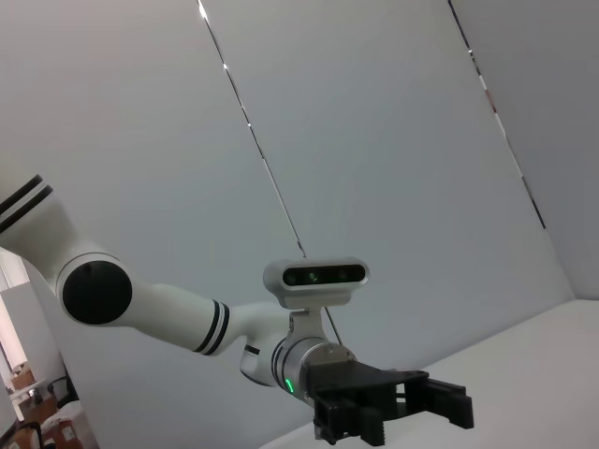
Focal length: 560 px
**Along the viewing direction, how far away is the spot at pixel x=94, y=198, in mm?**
875

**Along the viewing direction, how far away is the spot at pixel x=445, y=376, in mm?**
870

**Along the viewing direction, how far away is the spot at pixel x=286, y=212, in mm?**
929

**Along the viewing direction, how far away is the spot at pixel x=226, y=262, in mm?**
906

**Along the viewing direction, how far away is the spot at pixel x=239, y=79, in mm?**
918

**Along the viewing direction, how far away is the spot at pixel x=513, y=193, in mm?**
978

